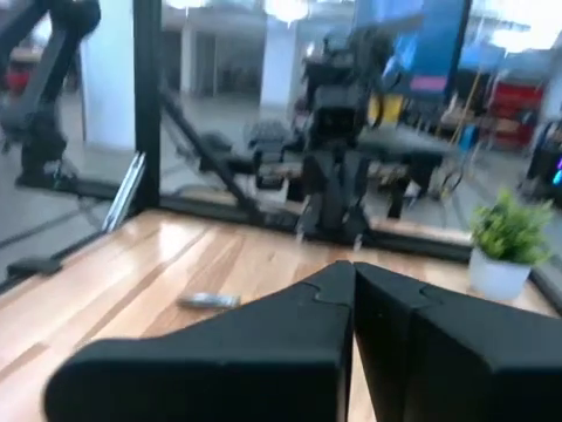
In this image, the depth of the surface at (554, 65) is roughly 13.3 feet.
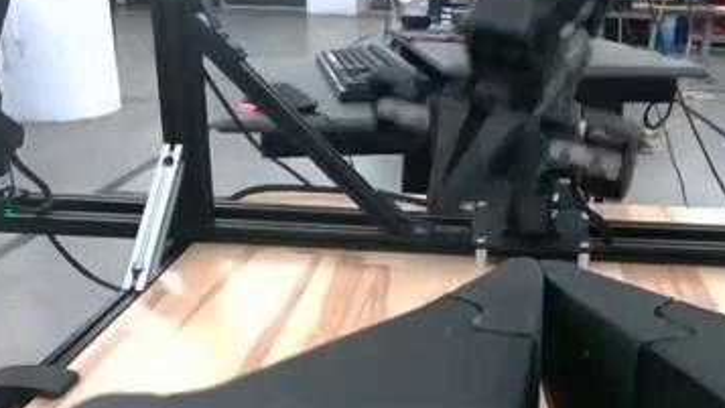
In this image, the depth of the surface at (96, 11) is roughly 13.2 feet.
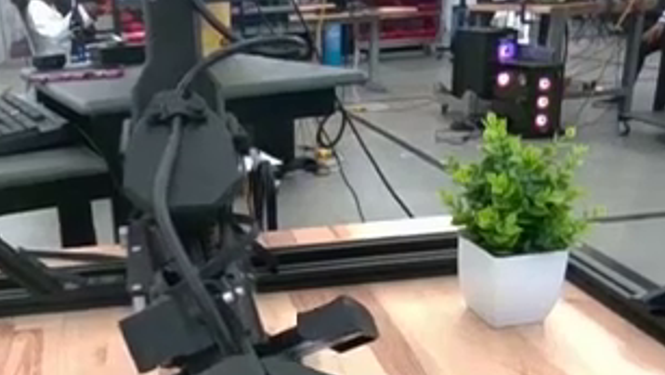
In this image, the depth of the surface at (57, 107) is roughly 3.5 feet.
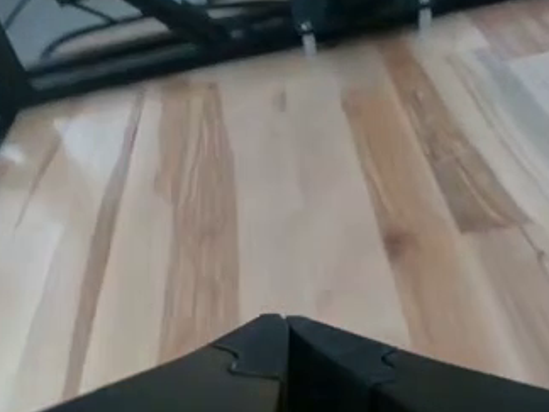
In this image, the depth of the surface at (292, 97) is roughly 1.6 feet.
